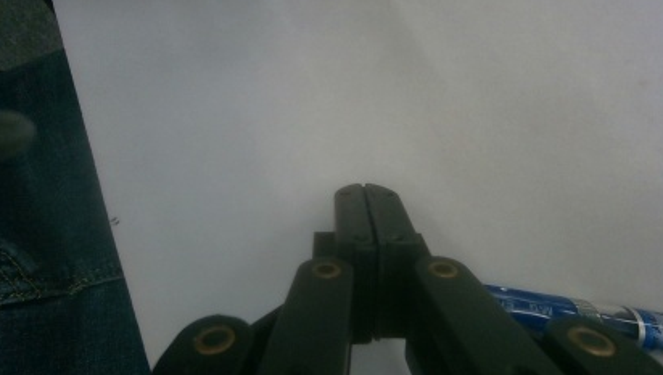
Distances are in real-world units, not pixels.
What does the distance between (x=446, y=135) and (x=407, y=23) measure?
47 mm

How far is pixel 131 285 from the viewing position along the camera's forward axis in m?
0.111

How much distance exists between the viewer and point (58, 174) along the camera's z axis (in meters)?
0.182

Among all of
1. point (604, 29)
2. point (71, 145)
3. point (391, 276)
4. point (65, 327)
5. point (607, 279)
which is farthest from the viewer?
point (71, 145)

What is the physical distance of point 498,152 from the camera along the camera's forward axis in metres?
0.116

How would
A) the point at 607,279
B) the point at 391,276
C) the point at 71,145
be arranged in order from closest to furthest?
the point at 391,276 → the point at 607,279 → the point at 71,145

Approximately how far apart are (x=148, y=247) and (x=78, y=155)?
0.111 metres

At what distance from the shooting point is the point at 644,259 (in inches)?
4.14

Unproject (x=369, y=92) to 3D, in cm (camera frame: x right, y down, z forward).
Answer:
(1.3, -3.4, 12.4)

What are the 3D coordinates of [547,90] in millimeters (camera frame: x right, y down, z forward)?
(75, -34, 121)

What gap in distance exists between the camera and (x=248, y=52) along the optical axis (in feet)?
0.431

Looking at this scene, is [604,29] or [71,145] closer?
[604,29]

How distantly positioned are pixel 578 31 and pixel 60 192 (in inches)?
9.60

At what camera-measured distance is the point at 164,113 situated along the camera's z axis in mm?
126

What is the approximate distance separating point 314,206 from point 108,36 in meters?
0.107

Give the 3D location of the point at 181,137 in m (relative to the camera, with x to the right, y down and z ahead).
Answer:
(-0.053, -0.018, 0.124)

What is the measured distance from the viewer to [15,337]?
0.160 m

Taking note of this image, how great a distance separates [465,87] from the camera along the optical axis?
0.123 m

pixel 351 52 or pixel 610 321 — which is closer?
pixel 610 321

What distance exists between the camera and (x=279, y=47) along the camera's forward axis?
131mm

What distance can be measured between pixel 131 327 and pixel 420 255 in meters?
0.160

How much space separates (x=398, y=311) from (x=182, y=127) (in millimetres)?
96

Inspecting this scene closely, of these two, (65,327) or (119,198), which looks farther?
(65,327)
